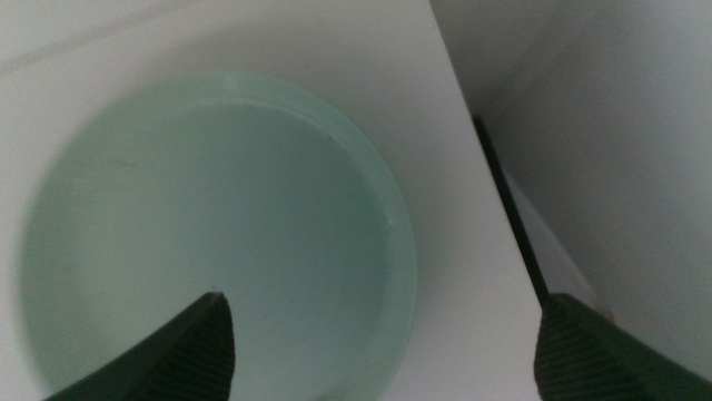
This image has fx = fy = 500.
To line the gripper up with the green bowl at pixel [211, 234], it needs to move 0.079 m to the left.
In the gripper's forward direction, the gap from the tips to the green bowl at pixel [211, 234] measures 0.127 m.
